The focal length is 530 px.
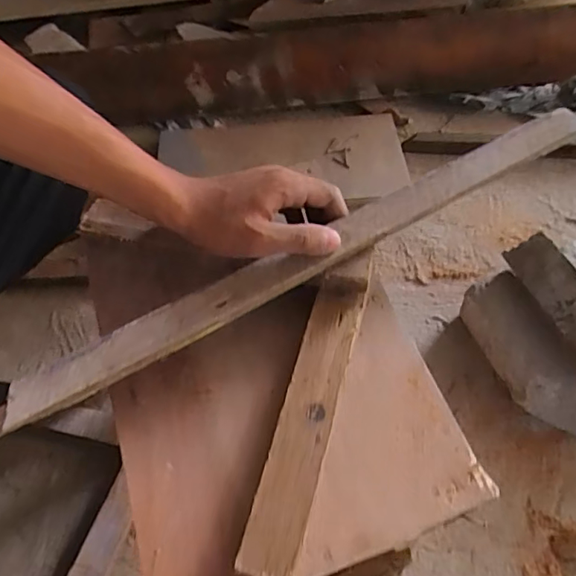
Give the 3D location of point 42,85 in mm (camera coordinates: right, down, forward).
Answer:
(-151, -125, 322)

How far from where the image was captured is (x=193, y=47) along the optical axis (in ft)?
2.83

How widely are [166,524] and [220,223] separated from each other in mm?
199

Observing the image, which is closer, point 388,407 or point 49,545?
point 388,407

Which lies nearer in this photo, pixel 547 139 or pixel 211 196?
pixel 211 196

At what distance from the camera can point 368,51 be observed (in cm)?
87.6

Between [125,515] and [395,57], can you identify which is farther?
[395,57]

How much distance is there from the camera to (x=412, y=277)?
715 mm

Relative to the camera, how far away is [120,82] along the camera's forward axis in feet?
2.91

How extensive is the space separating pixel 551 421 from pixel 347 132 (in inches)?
19.70

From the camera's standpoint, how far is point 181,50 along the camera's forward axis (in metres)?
0.87

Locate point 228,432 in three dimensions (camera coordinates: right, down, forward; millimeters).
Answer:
(-41, 100, 370)

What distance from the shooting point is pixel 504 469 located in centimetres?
57.3

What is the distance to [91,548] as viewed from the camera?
0.52m

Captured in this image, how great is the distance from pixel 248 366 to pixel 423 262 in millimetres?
403

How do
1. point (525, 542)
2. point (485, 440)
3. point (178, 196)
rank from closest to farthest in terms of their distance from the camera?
point (178, 196), point (525, 542), point (485, 440)

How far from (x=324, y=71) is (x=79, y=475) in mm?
687

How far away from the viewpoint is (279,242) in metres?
0.37

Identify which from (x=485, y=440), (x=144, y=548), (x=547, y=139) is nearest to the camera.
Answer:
(x=144, y=548)

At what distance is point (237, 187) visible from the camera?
0.39 metres

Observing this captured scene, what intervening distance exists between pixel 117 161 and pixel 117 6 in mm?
851

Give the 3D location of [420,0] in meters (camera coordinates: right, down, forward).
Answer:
(0.228, -0.496, 0.896)

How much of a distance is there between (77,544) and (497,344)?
49.1cm
